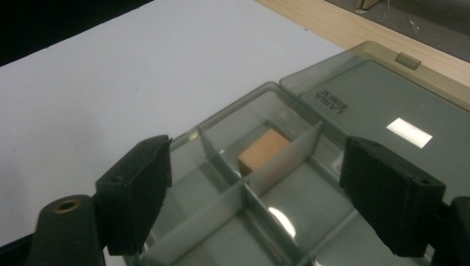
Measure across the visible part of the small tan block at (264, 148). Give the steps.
Real span ≈ 3.8 cm
Edge pixels: (240, 169), (280, 135)
Span in the image = √((280 - 240)² + (169 - 135)²) = 52 px
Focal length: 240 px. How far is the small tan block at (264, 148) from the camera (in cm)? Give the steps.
Depth = focal length · real span / span in the image = 240 · 3.8 / 52 = 17.5 cm
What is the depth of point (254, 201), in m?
0.136
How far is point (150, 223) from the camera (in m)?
0.076
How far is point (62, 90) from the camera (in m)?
0.248
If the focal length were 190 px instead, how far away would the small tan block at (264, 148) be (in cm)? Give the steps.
Depth = focal length · real span / span in the image = 190 · 3.8 / 52 = 13.9 cm
